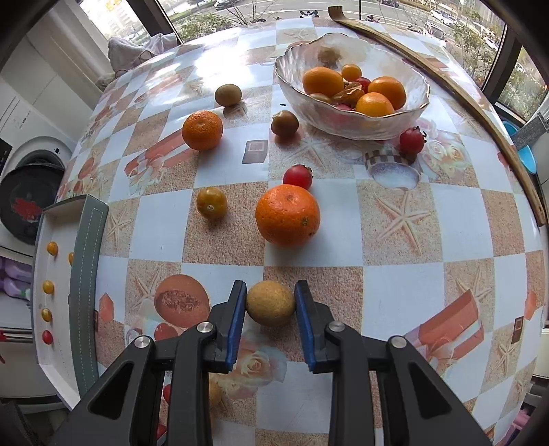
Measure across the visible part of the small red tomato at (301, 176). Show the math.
True size ≈ 1.9 cm
Edge pixels: (285, 172), (312, 179)
Apparent size = √((312 − 285)² + (179 − 172)²) = 28 px
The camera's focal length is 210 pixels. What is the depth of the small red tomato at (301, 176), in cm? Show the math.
Depth = focal length × true size ÷ apparent size = 210 × 1.9 ÷ 28 = 14.2 cm
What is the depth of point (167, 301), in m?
0.15
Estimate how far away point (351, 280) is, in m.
0.12
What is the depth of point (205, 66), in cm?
23.3
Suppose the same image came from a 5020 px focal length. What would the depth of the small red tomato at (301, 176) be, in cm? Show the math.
Depth = focal length × true size ÷ apparent size = 5020 × 1.9 ÷ 28 = 340.6 cm
